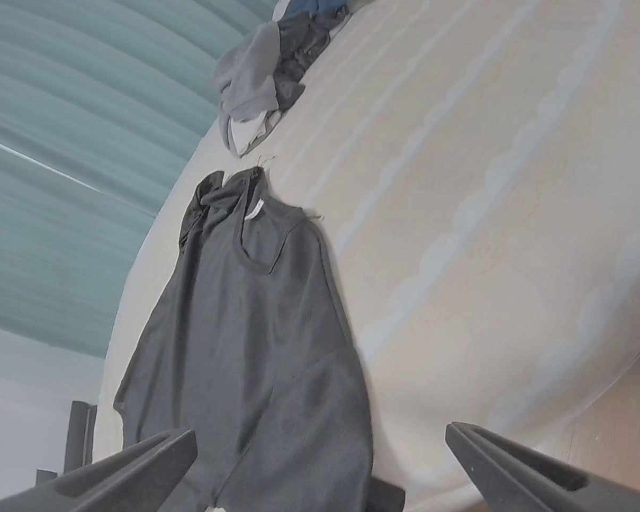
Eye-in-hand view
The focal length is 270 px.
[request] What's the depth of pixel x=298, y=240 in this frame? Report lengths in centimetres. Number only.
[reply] 22.5
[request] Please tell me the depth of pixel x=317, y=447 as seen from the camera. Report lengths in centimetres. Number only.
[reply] 12.5
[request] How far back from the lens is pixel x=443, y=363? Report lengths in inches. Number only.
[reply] 4.5
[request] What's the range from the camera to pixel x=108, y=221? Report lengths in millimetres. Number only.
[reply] 1567
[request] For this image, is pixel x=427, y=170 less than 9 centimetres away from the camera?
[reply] No
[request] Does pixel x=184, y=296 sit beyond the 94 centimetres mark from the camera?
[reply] No
